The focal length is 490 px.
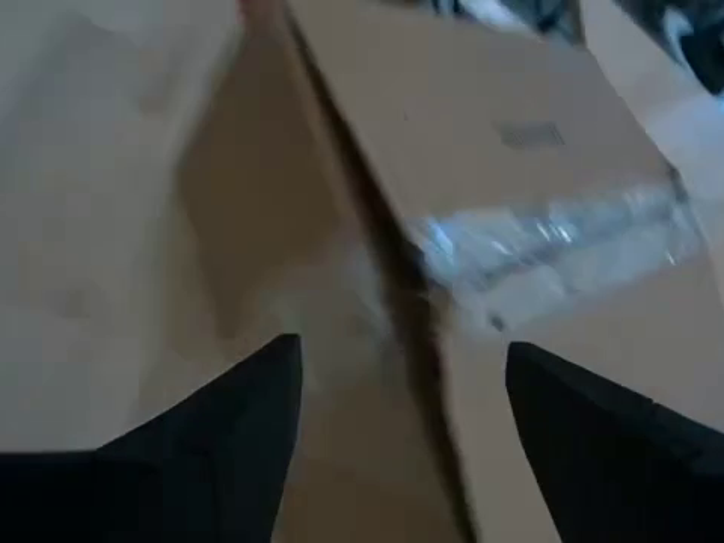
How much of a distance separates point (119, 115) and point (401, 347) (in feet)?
0.912

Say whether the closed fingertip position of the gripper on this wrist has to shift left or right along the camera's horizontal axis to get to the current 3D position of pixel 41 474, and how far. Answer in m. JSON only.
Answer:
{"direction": "left", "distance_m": 0.033}

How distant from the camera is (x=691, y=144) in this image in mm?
1017

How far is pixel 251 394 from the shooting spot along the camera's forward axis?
0.075 metres

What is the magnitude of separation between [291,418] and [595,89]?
0.379 meters

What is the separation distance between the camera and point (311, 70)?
217 mm

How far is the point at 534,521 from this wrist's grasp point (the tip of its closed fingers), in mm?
126

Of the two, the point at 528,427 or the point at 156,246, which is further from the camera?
the point at 156,246

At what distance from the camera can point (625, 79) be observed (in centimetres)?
92.5

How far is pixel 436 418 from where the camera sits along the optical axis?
7.24 inches

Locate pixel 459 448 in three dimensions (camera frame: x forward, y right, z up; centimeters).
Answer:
(17.7, 3.5, -6.4)

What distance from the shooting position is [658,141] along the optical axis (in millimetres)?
916

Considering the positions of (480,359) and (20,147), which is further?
(20,147)

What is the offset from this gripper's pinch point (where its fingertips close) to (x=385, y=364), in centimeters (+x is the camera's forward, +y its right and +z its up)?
(9.2, -0.1, -1.9)

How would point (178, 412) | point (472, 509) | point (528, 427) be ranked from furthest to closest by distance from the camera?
1. point (472, 509)
2. point (528, 427)
3. point (178, 412)

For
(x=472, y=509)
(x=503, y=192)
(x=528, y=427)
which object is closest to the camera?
(x=528, y=427)

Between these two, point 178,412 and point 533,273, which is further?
point 533,273

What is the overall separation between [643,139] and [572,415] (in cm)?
37.9

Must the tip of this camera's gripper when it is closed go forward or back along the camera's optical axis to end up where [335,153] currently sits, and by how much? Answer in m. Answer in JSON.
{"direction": "forward", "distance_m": 0.100}

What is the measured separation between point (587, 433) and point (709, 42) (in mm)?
1937

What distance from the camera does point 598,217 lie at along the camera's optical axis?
28.7 cm

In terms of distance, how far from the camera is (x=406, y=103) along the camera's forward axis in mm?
236

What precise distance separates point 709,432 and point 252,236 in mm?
240

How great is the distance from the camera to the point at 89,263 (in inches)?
11.80

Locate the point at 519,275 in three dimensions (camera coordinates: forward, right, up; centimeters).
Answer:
(22.6, 7.3, -0.2)

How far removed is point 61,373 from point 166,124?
190 mm

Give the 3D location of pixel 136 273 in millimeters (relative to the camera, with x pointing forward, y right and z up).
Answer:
(313, -145, -1)
